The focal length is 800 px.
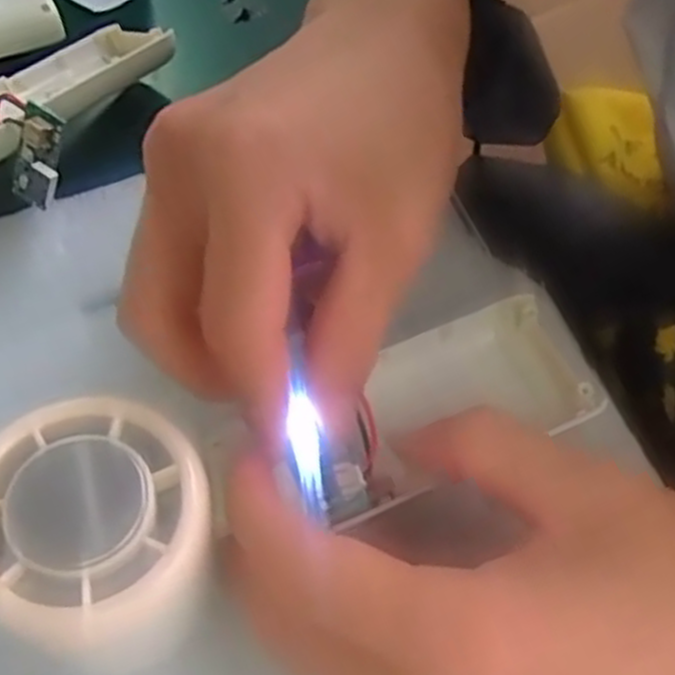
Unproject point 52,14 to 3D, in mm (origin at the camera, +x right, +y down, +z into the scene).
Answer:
(-119, -135, 333)

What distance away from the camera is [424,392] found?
240 mm

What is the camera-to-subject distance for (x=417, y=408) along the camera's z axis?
240 mm

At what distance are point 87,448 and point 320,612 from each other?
2.54 inches

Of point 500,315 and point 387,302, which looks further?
point 500,315

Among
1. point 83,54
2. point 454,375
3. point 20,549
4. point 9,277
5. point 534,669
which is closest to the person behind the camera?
point 534,669

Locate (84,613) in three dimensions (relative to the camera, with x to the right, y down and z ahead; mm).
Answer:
(-53, 58, 168)

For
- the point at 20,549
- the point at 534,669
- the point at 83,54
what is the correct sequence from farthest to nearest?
the point at 83,54 → the point at 20,549 → the point at 534,669

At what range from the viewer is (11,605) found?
6.67 inches

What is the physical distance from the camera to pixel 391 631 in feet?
0.529

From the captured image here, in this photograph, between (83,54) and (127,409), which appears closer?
(127,409)

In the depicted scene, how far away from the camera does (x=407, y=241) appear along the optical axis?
0.649 feet

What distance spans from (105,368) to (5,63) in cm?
15.7

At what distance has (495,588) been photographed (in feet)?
0.531

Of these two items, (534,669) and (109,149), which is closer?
(534,669)

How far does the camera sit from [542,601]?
0.158 metres

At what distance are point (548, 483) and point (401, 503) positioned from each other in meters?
0.043

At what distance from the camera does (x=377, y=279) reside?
7.81 inches

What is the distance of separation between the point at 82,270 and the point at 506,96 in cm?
15.6

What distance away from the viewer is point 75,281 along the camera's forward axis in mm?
277

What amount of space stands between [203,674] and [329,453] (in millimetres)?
71

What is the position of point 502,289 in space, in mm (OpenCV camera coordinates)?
(54, -16, 264)

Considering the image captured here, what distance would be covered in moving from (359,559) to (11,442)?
0.279 feet
